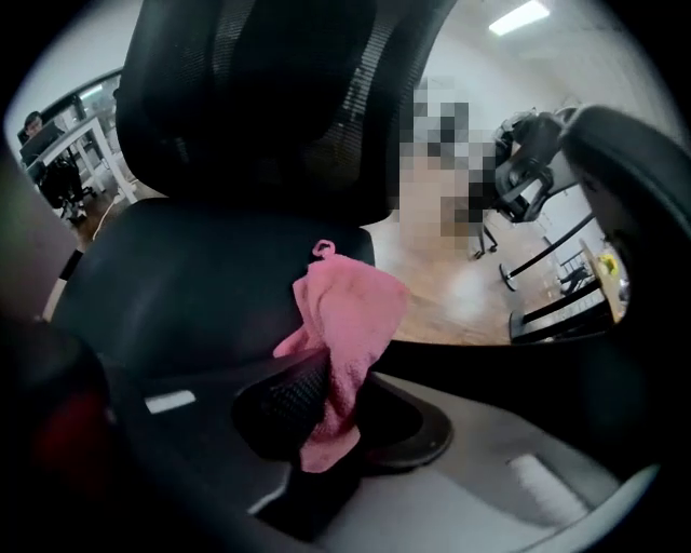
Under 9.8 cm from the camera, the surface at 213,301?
No

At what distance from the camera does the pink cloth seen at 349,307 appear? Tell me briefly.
Approximately 11.4 cm.

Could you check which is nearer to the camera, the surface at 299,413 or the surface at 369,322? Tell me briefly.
Should be the surface at 299,413.

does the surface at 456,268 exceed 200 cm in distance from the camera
No

